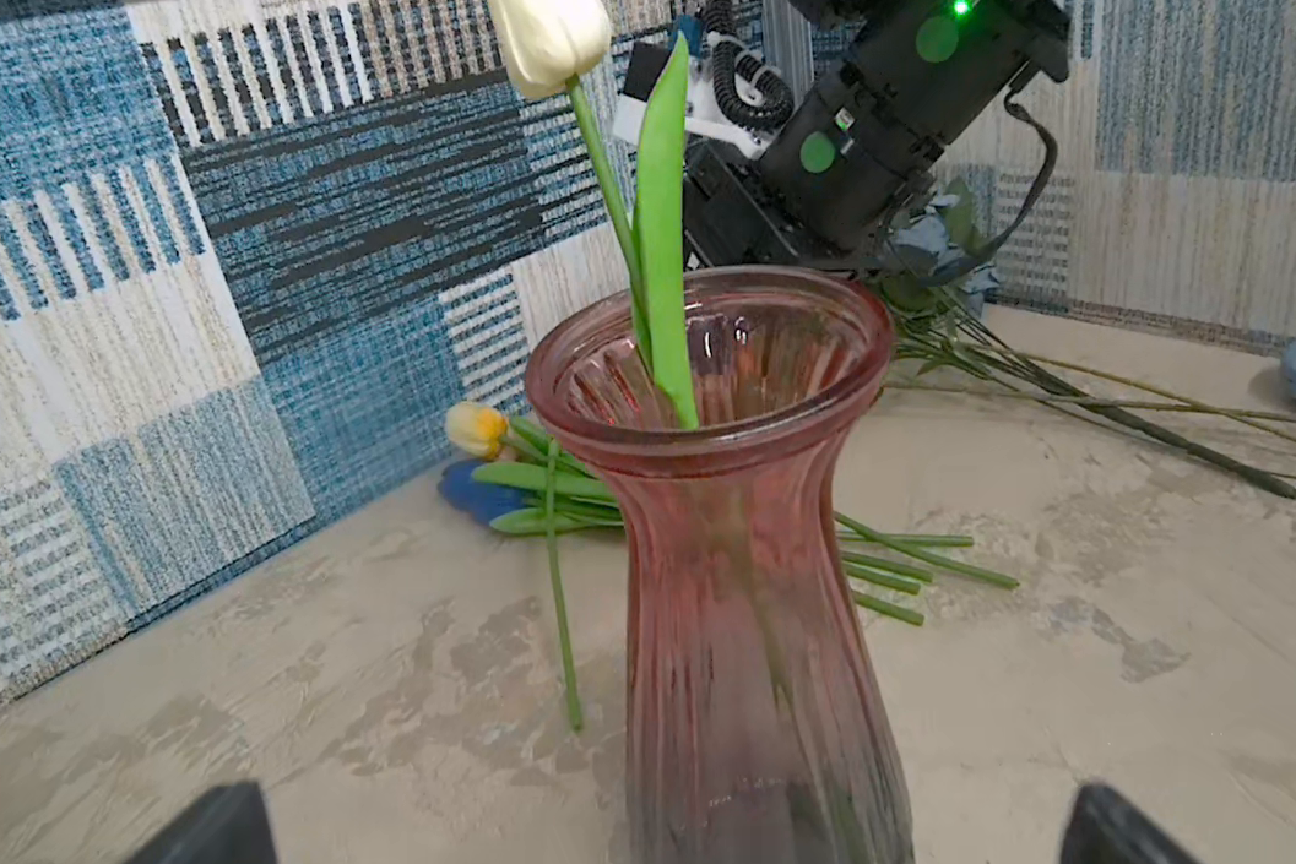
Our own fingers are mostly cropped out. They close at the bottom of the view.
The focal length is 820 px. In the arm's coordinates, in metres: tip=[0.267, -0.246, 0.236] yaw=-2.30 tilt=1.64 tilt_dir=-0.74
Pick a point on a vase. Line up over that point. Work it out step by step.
Vase: at (771, 831)
Where the gripper would land: below the picture
Offset right in the picture: about 0.014 m
Offset up in the picture: about 0.110 m
Picture right, in the arm's axes = (cos(yaw), sin(yaw)) = (cos(-2.30), sin(-2.30)) = (-0.666, -0.746)
Picture up, in the arm's axes = (-sin(yaw), cos(yaw)) = (0.746, -0.666)
Move = offset right * picture right + offset up * picture up = 0.014 * (-0.666, -0.746) + 0.110 * (0.746, -0.666) = (0.073, -0.084) m
New position = tip + move = (0.267, -0.246) + (0.073, -0.084) = (0.340, -0.330) m
Distance to move = sqrt(0.073^2 + (-0.084)^2) = 0.111 m
Lined up already (within 0.02 m)? 0.111 >= 0.02, so no
